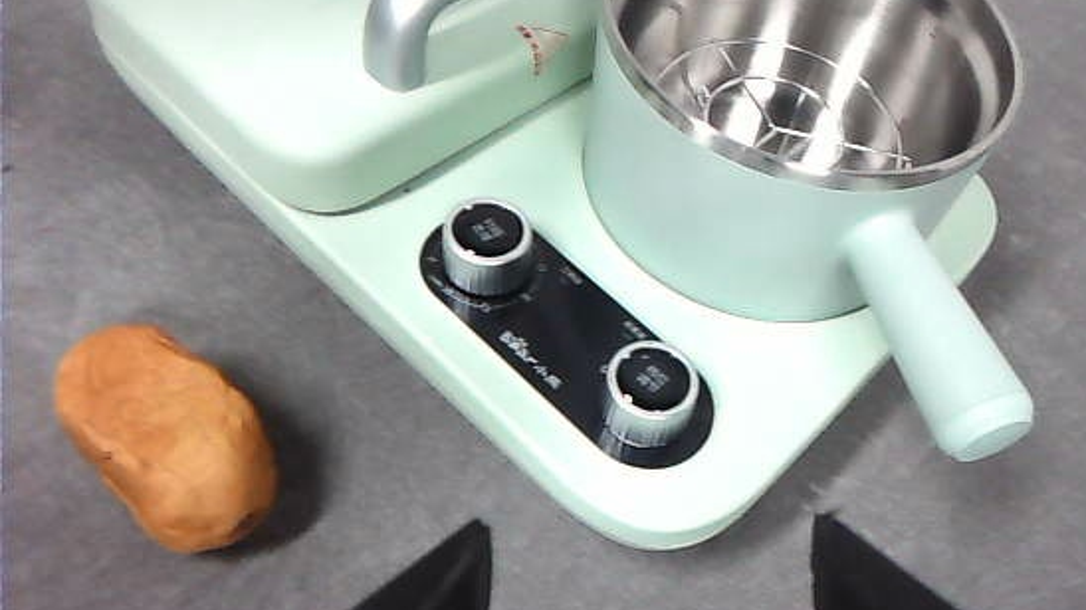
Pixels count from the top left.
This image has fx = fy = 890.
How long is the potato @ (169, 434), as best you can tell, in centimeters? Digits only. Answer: 9.0
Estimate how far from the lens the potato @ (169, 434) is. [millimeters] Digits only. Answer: 302
